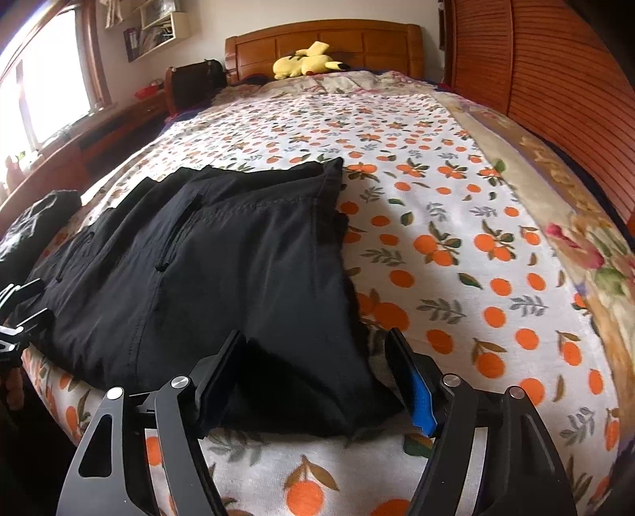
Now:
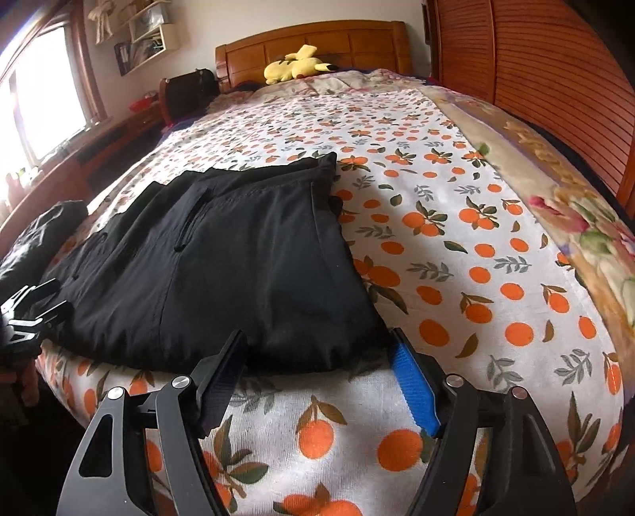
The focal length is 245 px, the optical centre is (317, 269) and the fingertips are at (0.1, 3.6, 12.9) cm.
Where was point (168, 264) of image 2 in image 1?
[149, 284]
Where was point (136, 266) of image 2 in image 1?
[119, 277]
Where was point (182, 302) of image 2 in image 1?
[163, 338]
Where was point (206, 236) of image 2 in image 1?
[192, 257]
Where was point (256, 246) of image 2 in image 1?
[246, 276]
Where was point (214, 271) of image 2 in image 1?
[197, 303]
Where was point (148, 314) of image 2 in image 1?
[126, 344]
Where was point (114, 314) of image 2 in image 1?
[92, 335]
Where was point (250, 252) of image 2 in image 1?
[240, 282]
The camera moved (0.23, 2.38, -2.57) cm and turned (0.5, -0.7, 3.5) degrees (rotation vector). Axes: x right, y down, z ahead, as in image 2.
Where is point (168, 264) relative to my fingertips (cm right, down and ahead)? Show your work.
Match in image 1: (149, 284)
Lens distortion: too large to triangulate
Estimated depth ≈ 17.0 cm
Right of the camera ≈ -12.0 cm
Down from the camera ≈ -0.4 cm
From the fingertips = (right, down, depth) - fingertips = (-12.0, -0.4, 17.0) - (0.1, 3.6, 12.9) = (-12.1, -4.0, 4.1) cm
Between the fingers? no
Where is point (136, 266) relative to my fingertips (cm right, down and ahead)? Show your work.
Match in image 1: (119, 277)
Lens distortion: too large to triangulate
Estimated depth ≈ 19.1 cm
Right of the camera ≈ -17.7 cm
Down from the camera ≈ -0.3 cm
From the fingertips = (right, down, depth) - fingertips = (-17.7, -0.3, 19.1) - (0.1, 3.6, 12.9) = (-17.8, -3.9, 6.2) cm
Between the fingers? no
